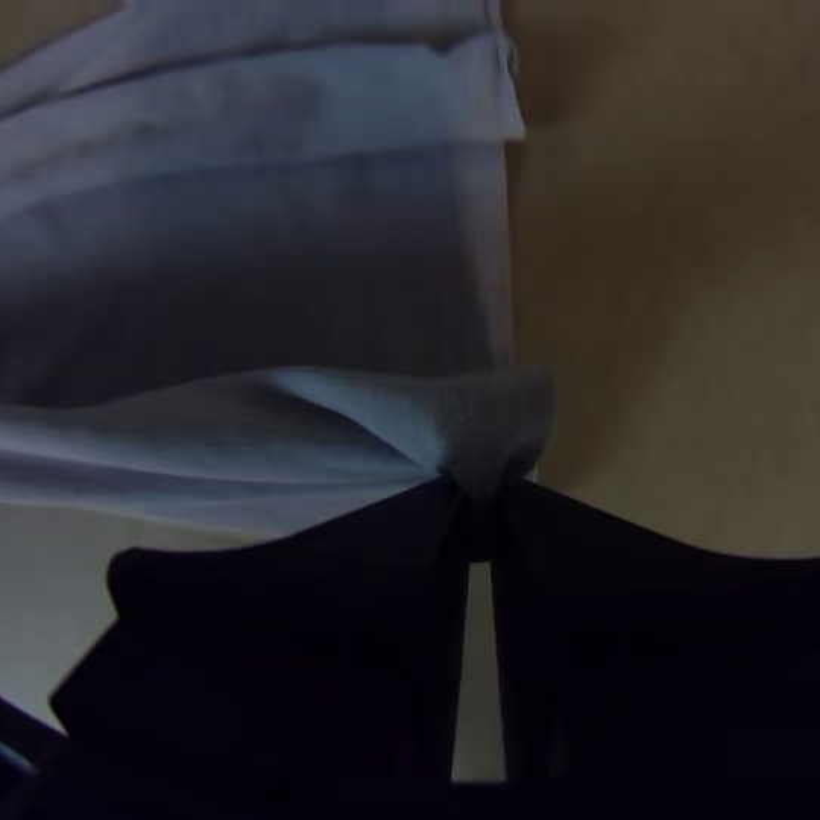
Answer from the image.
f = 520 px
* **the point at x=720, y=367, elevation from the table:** 0.0 cm
